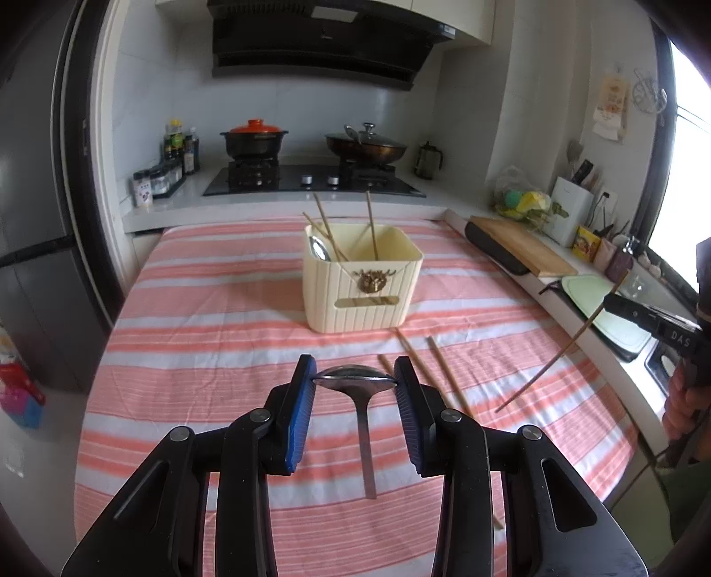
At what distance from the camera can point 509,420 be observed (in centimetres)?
31.1

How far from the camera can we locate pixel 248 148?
0.786 metres

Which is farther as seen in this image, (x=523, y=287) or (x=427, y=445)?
(x=523, y=287)

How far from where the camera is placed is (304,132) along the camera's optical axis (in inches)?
43.07

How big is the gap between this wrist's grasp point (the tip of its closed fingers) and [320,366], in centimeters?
24.0

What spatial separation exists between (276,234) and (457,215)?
0.565 meters

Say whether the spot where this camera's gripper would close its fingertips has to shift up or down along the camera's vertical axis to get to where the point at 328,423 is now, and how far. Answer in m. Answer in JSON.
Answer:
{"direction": "down", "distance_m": 0.116}

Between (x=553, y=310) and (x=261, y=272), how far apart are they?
2.090 ft

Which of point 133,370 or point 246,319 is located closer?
point 133,370

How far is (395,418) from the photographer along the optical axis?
12.17 inches

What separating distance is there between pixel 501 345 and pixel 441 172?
104.5 cm

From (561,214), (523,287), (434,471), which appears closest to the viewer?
(434,471)

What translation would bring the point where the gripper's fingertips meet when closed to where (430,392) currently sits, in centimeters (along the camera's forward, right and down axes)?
(-3.6, 2.9, 0.2)

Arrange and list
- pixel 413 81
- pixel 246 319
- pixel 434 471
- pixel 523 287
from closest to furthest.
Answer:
pixel 434 471 → pixel 246 319 → pixel 523 287 → pixel 413 81

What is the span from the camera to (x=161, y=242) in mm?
566

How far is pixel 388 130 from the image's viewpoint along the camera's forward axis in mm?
1182

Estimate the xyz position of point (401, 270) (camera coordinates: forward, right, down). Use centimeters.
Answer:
(37.3, 6.6, -3.1)

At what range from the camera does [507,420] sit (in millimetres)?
313

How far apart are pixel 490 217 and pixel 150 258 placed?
3.412ft

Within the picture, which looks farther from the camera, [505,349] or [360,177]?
[360,177]

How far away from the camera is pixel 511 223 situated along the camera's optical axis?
814 millimetres

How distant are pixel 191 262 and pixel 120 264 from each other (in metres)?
0.332

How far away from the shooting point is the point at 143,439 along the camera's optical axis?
0.712 ft

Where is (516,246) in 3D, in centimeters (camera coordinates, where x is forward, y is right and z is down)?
(62.8, 43.1, -12.5)

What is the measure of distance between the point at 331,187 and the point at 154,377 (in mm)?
751

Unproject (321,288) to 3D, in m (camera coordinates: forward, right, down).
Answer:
(0.364, -0.042, -0.007)

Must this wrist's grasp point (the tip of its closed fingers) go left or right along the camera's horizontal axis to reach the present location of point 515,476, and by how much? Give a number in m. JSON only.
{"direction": "right", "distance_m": 0.046}
